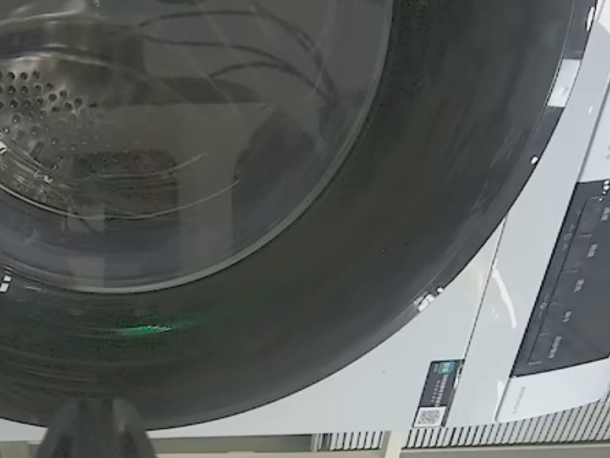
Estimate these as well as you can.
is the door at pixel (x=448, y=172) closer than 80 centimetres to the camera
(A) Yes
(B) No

(A)

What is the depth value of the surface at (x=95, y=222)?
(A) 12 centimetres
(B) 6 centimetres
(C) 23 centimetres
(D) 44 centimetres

(D)

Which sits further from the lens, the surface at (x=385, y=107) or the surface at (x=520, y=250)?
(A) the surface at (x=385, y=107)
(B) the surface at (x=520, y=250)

(B)

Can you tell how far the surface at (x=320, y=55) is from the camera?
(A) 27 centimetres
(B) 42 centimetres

(B)

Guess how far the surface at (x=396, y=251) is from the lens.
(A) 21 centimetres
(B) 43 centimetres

(B)

